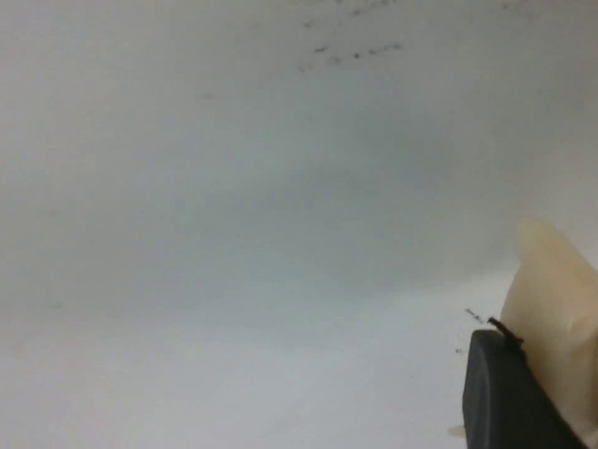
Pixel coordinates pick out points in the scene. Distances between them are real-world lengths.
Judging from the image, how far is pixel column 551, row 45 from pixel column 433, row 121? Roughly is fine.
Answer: approx. 3cm
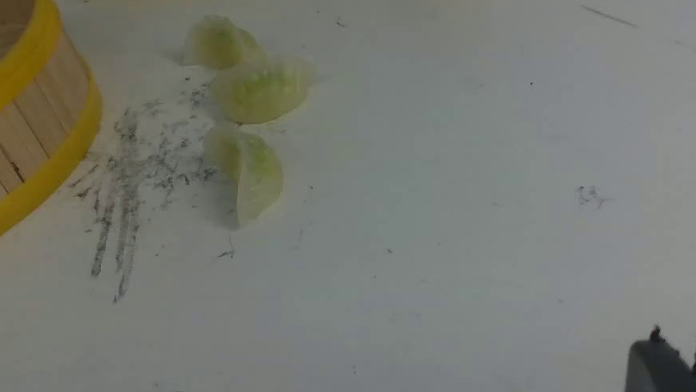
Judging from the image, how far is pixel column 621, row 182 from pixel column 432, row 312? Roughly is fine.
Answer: approx. 11cm
